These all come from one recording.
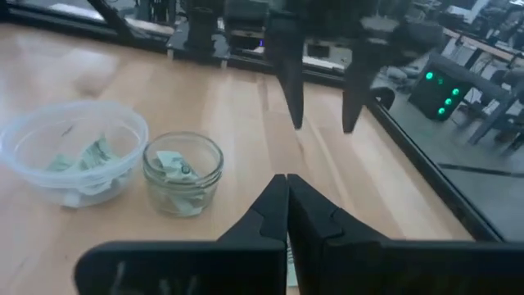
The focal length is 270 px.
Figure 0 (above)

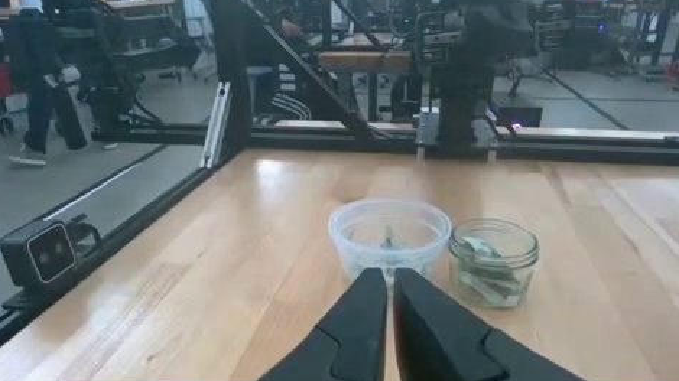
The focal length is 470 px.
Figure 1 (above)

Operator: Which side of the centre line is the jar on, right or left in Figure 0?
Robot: left
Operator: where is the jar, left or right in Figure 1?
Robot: right
